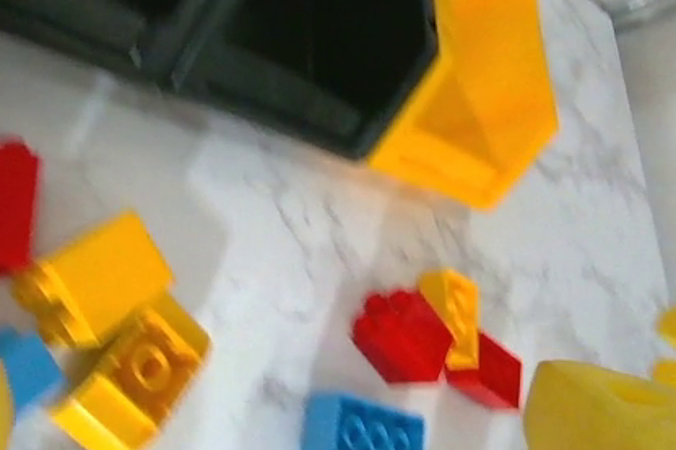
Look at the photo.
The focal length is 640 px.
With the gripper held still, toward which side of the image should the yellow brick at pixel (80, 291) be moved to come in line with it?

right

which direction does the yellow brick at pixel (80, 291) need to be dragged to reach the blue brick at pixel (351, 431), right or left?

right

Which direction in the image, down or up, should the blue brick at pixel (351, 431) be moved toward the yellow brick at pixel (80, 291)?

up

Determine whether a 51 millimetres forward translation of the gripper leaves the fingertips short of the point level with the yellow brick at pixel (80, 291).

yes

